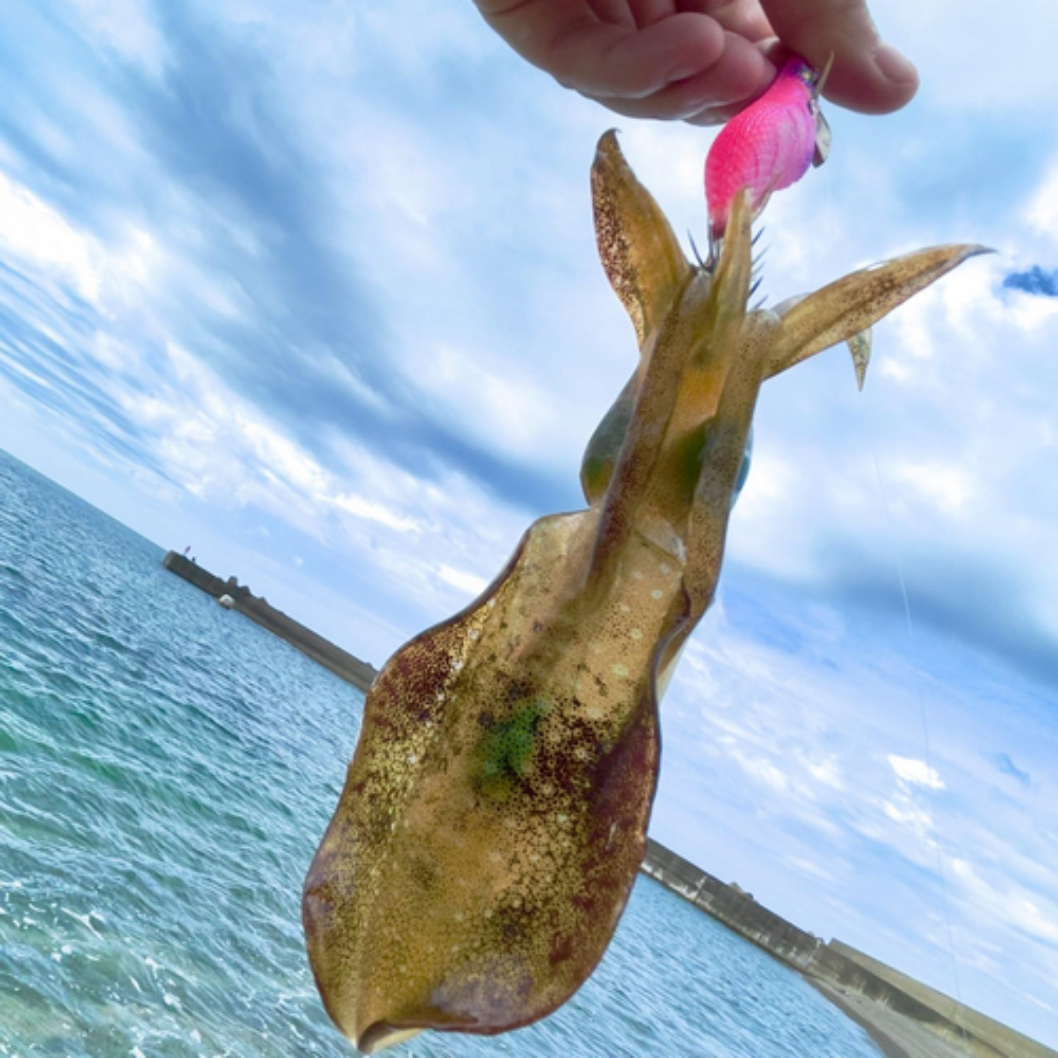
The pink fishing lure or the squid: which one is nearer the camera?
The squid
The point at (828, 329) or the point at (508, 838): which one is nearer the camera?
The point at (508, 838)
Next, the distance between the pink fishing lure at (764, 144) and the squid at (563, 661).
8.5 in
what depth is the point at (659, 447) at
16.8 in
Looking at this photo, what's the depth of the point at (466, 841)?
15.7 in
